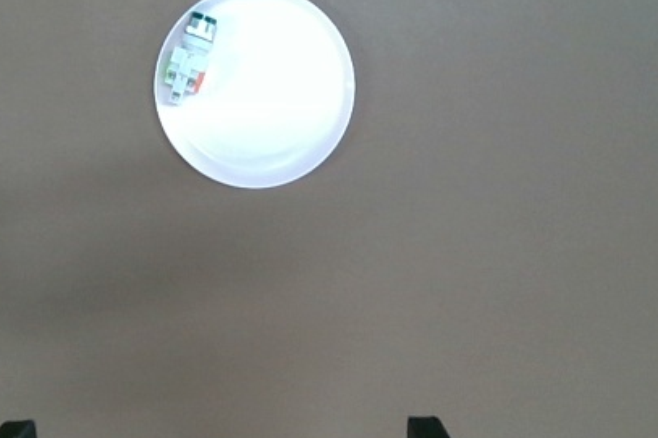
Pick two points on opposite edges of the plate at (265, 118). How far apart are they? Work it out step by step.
Real size ≈ 18.5 cm
Opposite edges: (154, 87), (354, 87)
Size in the image = 354 − 154 = 200 px
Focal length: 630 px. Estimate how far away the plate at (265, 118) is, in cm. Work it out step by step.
Distance from the camera = focal length × real size / size in the image = 630 × 18.5 / 200 = 58.3 cm
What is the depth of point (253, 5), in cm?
56.9
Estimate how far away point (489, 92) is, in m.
0.592
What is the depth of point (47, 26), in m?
0.579
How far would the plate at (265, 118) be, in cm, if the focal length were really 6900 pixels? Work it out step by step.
Distance from the camera = focal length × real size / size in the image = 6900 × 18.5 / 200 = 638.2 cm
